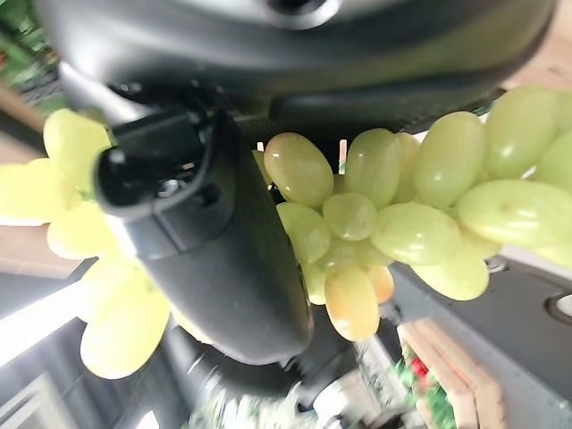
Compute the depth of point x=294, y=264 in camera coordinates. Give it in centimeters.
around 8.2 centimeters
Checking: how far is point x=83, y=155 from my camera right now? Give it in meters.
around 0.092 meters
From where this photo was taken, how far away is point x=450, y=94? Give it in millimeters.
around 60 millimeters
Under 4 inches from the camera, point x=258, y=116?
yes
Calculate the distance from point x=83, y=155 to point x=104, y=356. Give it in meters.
around 0.068 meters
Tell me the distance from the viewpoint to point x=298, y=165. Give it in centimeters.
around 9.4 centimeters
